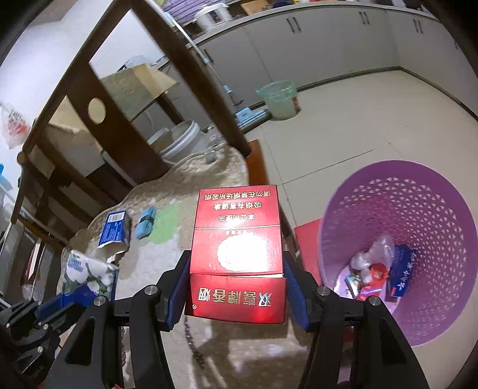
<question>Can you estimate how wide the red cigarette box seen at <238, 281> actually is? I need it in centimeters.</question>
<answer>5.4 cm</answer>
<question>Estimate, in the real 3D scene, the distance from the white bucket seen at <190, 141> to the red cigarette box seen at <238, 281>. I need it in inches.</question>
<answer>33.9 in</answer>
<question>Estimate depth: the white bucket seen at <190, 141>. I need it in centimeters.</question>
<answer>84.2 cm</answer>
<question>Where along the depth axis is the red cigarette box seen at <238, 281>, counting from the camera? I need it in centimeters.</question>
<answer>9.4 cm</answer>
